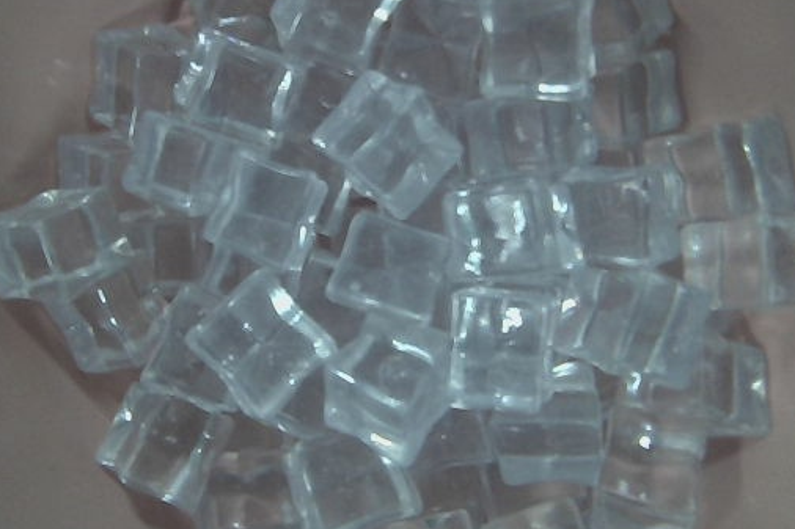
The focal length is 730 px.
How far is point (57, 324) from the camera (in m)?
0.172
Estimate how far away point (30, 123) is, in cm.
16.7
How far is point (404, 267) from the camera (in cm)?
16.0
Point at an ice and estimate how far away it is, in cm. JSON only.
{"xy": [384, 132], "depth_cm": 16.4}
